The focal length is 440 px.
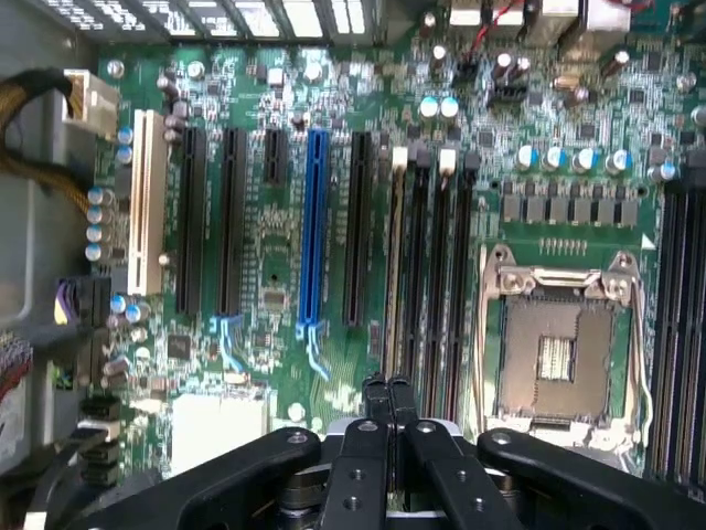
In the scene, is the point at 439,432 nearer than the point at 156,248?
Yes

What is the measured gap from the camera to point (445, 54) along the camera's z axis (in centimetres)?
19.2

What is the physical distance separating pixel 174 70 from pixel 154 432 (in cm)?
18.2

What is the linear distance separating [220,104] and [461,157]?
120 millimetres

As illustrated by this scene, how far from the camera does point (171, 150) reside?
0.696 feet

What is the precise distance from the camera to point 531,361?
0.660 ft

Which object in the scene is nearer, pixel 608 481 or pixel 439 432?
pixel 608 481

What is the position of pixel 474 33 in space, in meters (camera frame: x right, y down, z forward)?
(0.055, -0.107, 0.195)

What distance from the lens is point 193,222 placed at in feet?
0.69

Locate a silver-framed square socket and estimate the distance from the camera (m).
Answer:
(557, 352), 0.200 m

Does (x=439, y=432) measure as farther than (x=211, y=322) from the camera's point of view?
No

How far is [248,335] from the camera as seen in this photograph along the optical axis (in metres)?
0.21

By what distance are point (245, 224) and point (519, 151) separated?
13.2 cm

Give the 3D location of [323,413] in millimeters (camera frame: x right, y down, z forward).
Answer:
(-14, 70, 212)

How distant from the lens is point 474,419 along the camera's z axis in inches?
8.02

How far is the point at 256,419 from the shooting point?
20.8 cm

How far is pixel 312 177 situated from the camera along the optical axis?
0.658ft

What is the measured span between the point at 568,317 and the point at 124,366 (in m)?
0.22

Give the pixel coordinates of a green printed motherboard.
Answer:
[275,253]
